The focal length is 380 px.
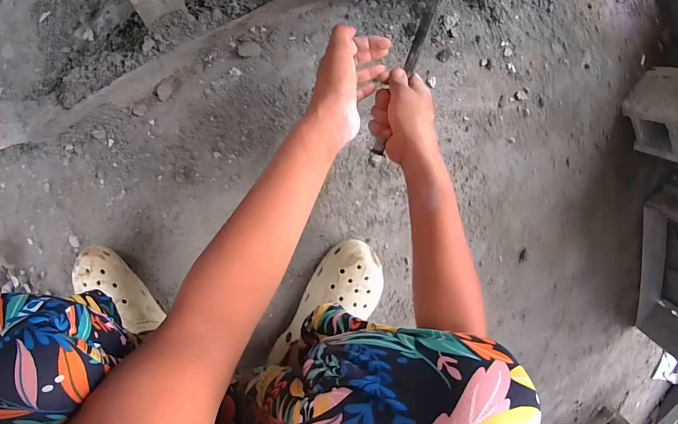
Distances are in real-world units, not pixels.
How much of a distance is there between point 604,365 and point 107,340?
1.228m

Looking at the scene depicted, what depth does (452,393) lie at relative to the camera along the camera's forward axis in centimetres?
18.5

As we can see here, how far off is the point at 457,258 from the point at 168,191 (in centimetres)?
39.4

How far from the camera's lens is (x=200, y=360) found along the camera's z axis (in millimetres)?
251

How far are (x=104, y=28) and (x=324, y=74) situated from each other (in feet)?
1.204

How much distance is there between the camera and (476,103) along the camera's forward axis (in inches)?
22.62

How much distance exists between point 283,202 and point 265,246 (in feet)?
0.133

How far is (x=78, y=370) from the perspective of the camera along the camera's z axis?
0.615ft

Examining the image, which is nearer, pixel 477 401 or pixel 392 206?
pixel 477 401

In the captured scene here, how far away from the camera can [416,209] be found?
1.347ft

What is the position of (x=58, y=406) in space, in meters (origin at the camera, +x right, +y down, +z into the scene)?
(-0.176, 0.118, 0.165)

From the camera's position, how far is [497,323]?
685 millimetres

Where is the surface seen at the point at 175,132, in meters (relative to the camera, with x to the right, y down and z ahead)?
(-0.227, -0.117, 0.493)

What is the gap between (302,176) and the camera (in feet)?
1.097

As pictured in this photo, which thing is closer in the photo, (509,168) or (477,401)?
(477,401)

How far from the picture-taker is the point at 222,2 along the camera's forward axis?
16.61 inches

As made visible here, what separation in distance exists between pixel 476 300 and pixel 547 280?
41.7cm

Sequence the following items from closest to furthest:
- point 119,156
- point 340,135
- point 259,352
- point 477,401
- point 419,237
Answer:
1. point 477,401
2. point 340,135
3. point 419,237
4. point 119,156
5. point 259,352

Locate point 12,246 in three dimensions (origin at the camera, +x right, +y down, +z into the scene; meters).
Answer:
(-0.542, 0.041, 0.457)

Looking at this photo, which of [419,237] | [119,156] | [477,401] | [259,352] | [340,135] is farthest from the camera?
[259,352]

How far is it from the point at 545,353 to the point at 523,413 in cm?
72.1

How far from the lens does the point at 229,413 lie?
375 mm

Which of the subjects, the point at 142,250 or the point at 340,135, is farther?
the point at 142,250
